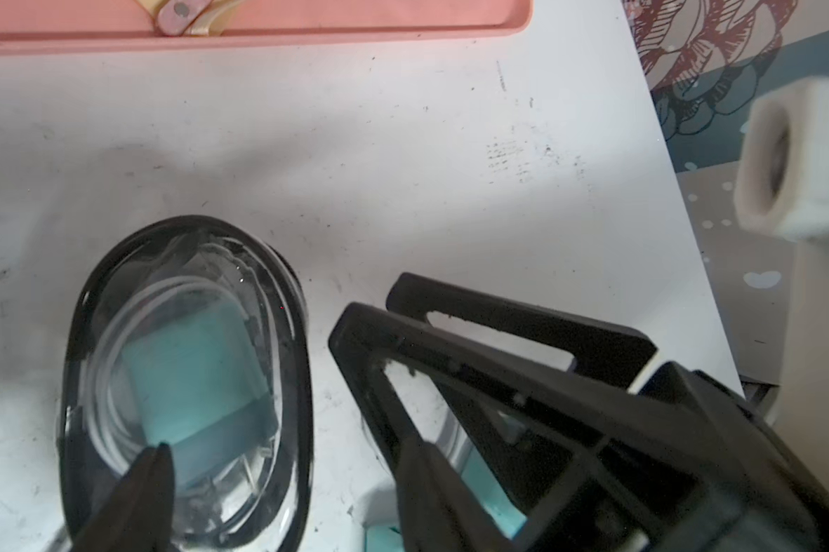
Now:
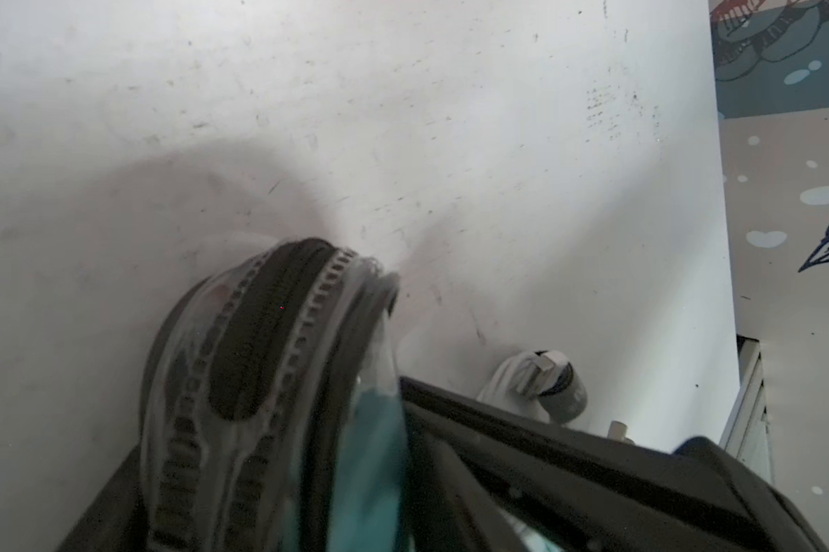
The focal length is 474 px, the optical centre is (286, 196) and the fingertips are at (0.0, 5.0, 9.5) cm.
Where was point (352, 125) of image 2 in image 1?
[261, 168]
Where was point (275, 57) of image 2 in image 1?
[206, 130]
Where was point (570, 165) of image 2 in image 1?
[471, 200]
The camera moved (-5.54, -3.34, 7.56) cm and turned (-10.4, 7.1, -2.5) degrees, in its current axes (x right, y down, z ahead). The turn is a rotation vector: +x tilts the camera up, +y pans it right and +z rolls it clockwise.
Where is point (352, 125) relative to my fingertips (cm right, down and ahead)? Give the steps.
In image 1: (261, 168)
Lens distortion: small
Corrected for the turn = (261, 168) rotated by (10.4, -7.1, 2.5) degrees = (203, 76)
Shift in x = 203 - 352 = -149 px
Pixels from centre = 203 - 286 = -83 px
Depth = (focal length * move right - pixels from centre * move ahead) / shift = (474 * (-5.54) - (-83) * 7.56) / (-149) = (-2625.96 - (-627.48)) / (-149) = -1998.48 / (-149) = 13.4 cm
Right of the camera = (x - centre x) * depth / focal length = (352 - 286) * 13.4 / 474 = 1.9 cm
Down from the camera = (y - centre y) * depth / focal length = (125 - 196) * 13.4 / 474 = -2.0 cm
From the fingertips = (right, down, depth) - fingertips = (1.9, -2.0, 13.4) - (0.0, 5.0, 9.5) = (1.9, -7.0, 3.9) cm
If I closed now, would that point be between the fingertips? no
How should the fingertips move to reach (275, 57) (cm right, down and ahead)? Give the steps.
In image 1: (206, 130)
Lens distortion: small
Corrected for the turn = (206, 130) rotated by (10.4, -7.1, 2.5) degrees = (144, 30)
Shift in x = 144 - 275 = -131 px
Pixels from centre = 144 - 286 = -142 px
Depth = (focal length * move right - pixels from centre * move ahead) / shift = (474 * (-5.54) - (-142) * 7.56) / (-131) = (-2625.96 - (-1073.52)) / (-131) = -1552.44 / (-131) = 11.9 cm
Right of the camera ≈ -0.3 cm
Down from the camera ≈ -3.3 cm
From the fingertips = (right, down, depth) - fingertips = (-0.3, -3.3, 11.9) - (0.0, 5.0, 9.5) = (-0.3, -8.3, 2.4) cm
If I closed now, would that point be between the fingertips? no
